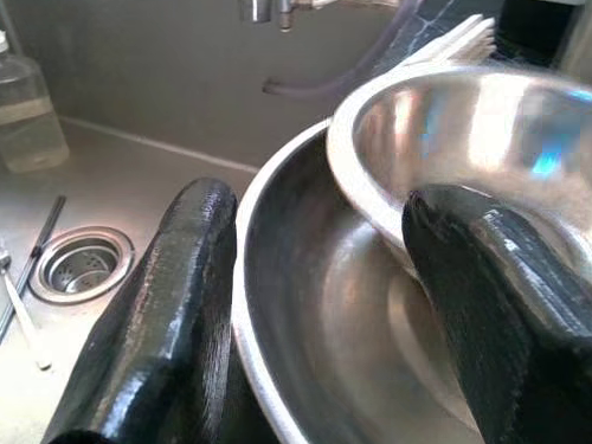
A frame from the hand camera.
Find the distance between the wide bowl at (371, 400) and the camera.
133 mm
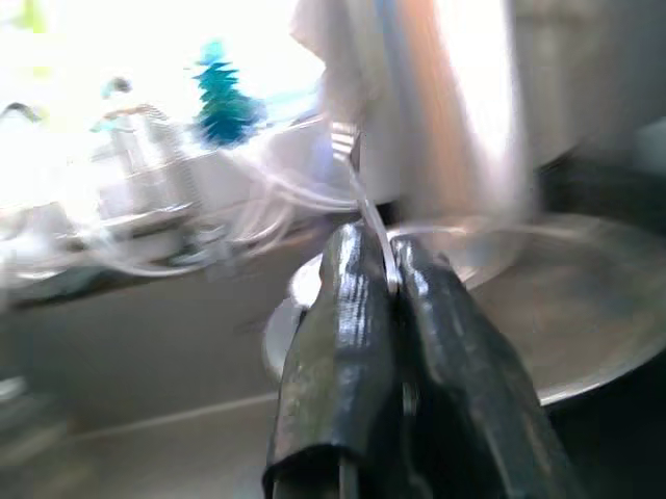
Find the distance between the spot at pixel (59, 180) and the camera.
546 mm
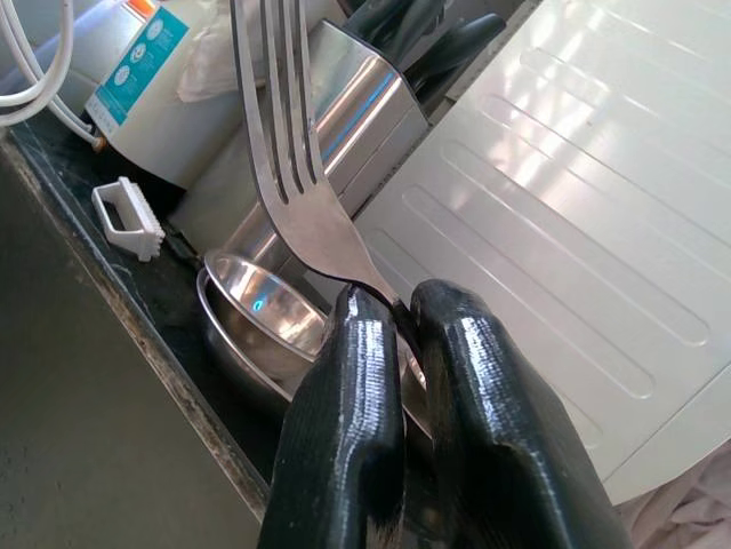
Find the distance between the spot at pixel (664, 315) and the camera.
432 mm
